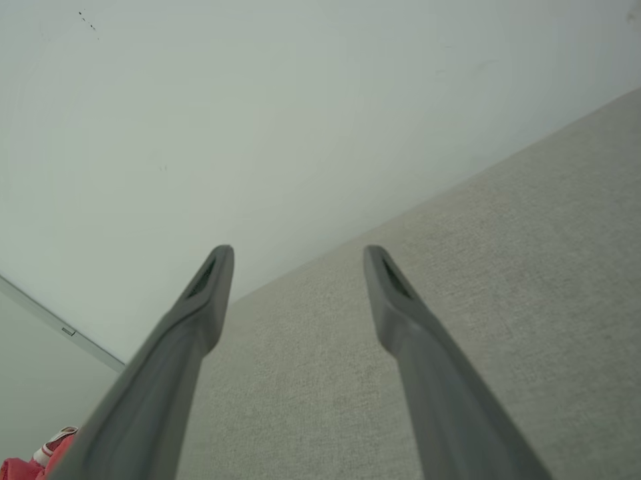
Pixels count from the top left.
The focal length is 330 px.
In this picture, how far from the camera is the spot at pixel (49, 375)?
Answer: 83.0 centimetres
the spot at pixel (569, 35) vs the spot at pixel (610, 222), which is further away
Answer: The spot at pixel (569, 35)
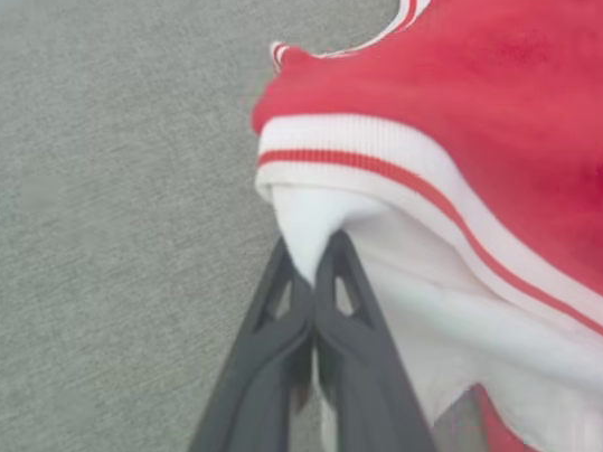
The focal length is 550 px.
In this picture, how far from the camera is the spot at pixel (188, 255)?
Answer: 23.2 centimetres
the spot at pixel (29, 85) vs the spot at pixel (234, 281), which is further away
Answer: The spot at pixel (29, 85)
